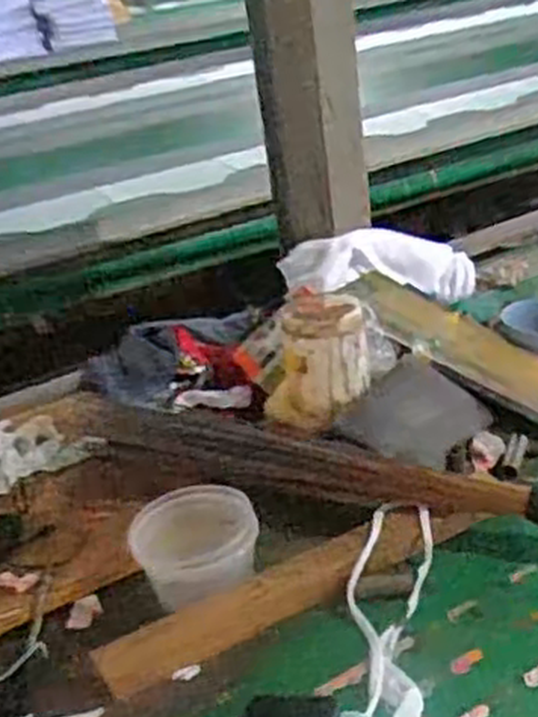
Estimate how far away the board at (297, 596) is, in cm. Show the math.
Edge pixels: (105, 685), (467, 515)
True span ≈ 37.5 cm
Span in pixels = sqrt((467 - 105)^2 + (685 - 515)^2) = 400 px
Focal length ≈ 910 px
Distance = focal length * true span / span in pixels = 910 * 37.5 / 400 = 85.3 cm
